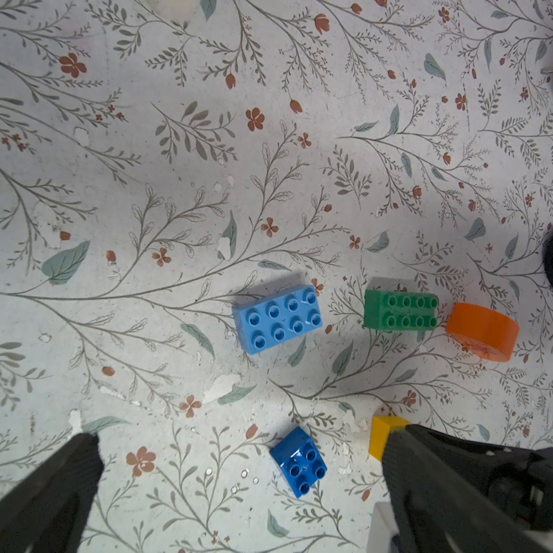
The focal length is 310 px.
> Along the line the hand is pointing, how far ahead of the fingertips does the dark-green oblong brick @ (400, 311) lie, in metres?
About 0.161 metres.
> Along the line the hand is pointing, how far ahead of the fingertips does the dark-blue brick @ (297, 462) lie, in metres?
About 0.086 metres.
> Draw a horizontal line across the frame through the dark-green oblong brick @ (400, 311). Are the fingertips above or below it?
Below.
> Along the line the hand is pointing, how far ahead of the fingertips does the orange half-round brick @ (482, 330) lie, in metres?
About 0.176 metres.
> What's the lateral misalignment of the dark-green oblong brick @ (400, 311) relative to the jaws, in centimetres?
13.0 centimetres to the right.
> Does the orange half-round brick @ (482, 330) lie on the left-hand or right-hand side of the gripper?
Right.
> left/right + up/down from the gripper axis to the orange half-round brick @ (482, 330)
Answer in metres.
0.220 metres to the right / 0.088 metres down.
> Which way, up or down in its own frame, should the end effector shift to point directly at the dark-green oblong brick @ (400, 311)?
Down.
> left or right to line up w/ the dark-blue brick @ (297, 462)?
Right.
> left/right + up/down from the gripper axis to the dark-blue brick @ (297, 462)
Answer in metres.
0.036 metres to the right / 0.136 metres down.
